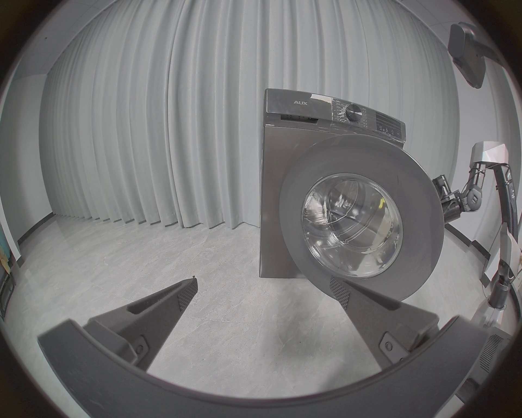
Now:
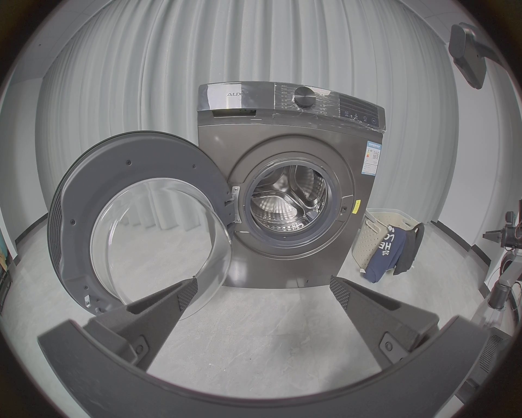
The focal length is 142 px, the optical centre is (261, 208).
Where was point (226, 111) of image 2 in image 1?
[293, 116]
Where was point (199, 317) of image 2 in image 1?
[243, 310]
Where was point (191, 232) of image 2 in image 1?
[215, 229]
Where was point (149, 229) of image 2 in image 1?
[170, 227]
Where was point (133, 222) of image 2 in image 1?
[151, 220]
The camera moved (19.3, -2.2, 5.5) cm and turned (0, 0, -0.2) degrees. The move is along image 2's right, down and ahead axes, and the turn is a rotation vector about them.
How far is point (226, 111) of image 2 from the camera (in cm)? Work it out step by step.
Match in image 1: (293, 116)
Lens distortion: too large to triangulate
Depth by eye ~ 33.5 cm
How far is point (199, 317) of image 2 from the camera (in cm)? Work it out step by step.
Match in image 1: (243, 310)
Lens distortion: too large to triangulate
Depth by eye ~ 50.2 cm
